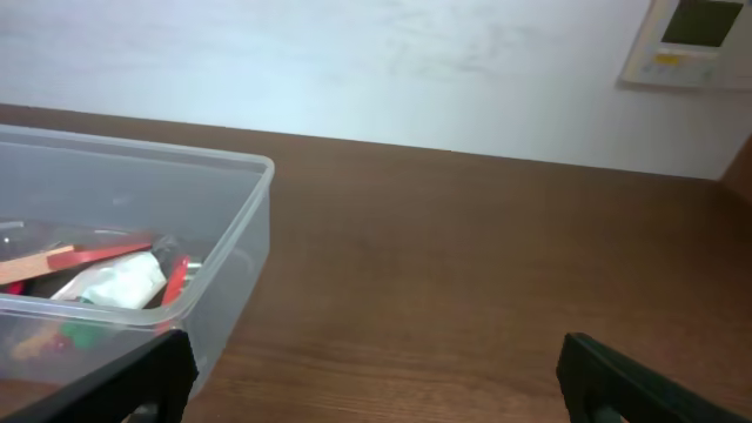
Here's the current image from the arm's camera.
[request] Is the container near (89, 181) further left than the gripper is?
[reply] Yep.
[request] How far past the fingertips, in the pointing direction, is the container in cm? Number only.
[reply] 26.4
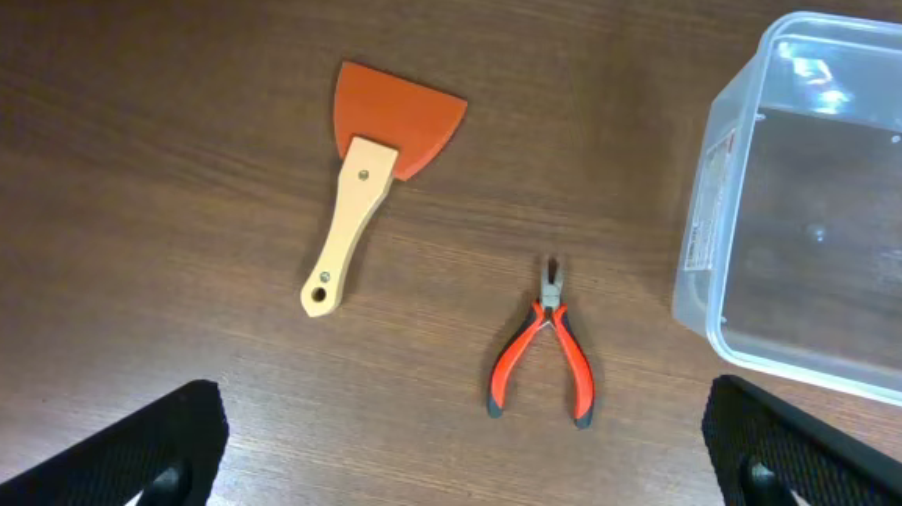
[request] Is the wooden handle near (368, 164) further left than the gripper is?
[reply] Yep.
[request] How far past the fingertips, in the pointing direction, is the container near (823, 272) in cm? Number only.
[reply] 22.3
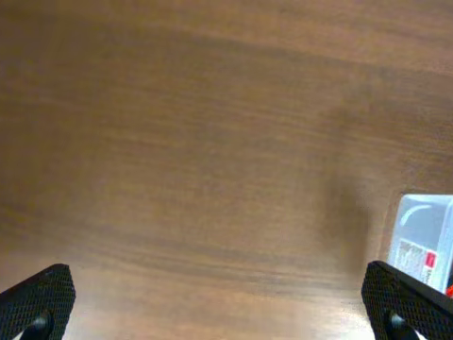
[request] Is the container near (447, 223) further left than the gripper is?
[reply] Nope.
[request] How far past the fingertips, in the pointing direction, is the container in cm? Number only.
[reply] 13.8
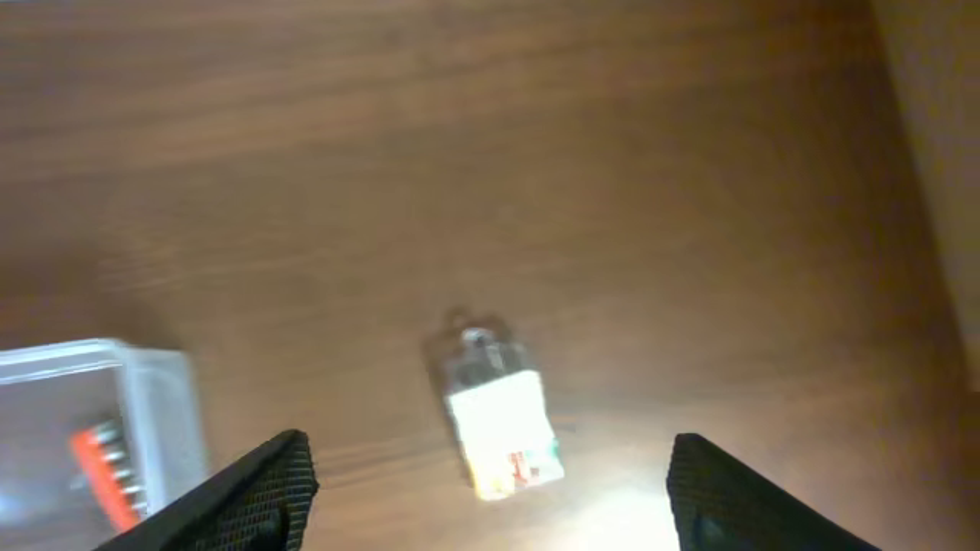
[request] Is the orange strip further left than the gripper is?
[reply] Yep.
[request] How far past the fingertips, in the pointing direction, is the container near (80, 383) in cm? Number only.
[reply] 22.2
